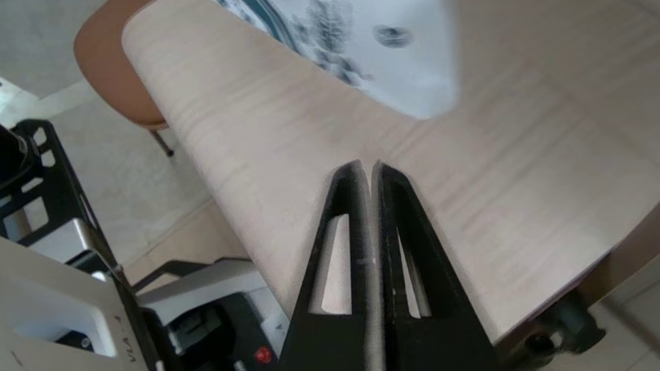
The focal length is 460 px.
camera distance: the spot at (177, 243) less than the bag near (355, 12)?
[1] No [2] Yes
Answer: [1] No
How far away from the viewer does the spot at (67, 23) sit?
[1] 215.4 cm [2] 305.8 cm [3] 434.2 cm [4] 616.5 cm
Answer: [1] 215.4 cm
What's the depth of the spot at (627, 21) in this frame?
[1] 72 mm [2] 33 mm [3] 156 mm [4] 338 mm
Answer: [4] 338 mm
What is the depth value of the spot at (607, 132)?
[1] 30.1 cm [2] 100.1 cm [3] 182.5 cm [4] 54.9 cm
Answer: [1] 30.1 cm
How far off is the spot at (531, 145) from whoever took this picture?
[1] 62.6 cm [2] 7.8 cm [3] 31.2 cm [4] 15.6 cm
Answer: [3] 31.2 cm
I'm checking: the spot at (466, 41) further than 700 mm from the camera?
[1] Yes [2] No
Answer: [2] No
